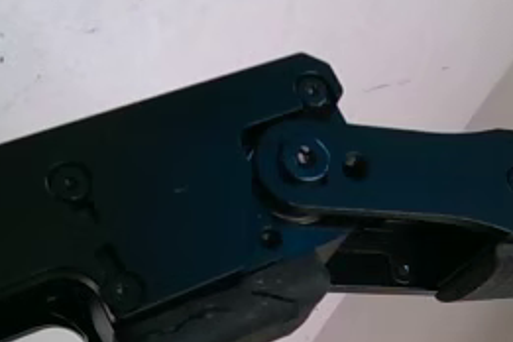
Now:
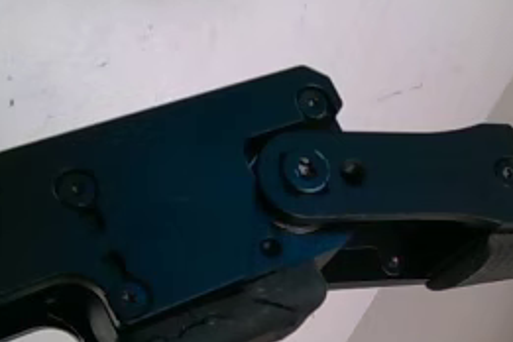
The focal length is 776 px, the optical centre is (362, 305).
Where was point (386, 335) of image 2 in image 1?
[361, 329]
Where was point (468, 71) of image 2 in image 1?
[455, 71]
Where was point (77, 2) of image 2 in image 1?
out of view
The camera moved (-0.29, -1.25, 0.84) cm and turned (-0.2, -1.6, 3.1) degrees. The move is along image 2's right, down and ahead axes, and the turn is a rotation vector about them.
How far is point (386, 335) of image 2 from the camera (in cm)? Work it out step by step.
In image 1: (361, 329)
Lens distortion: small
Without the rotation = (361, 329) rotated by (0.2, 1.6, -3.1) degrees = (384, 326)
Parallax in y = 326 - 335 = -9 px, too small to triangulate
Depth by eye ≈ 114.3 cm
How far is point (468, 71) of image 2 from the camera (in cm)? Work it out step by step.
In image 1: (455, 71)
Lens distortion: small
Without the rotation = (455, 71) rotated by (0.2, 1.6, -3.1) degrees = (464, 62)
Parallax in y = 62 - 71 = -9 px, too small to triangulate
Depth by eye ≈ 81.6 cm
